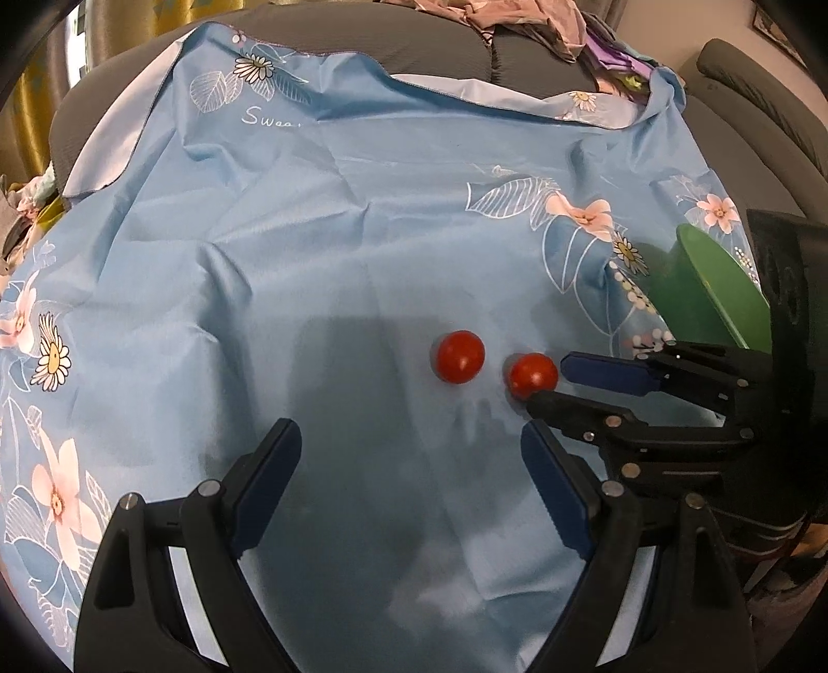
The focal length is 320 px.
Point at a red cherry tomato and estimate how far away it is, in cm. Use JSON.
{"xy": [461, 353], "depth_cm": 16.2}
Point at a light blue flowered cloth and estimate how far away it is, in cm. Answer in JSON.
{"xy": [303, 218], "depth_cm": 18.6}
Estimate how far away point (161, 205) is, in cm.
20.9
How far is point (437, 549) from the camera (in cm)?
12.4
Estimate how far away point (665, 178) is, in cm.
46.5
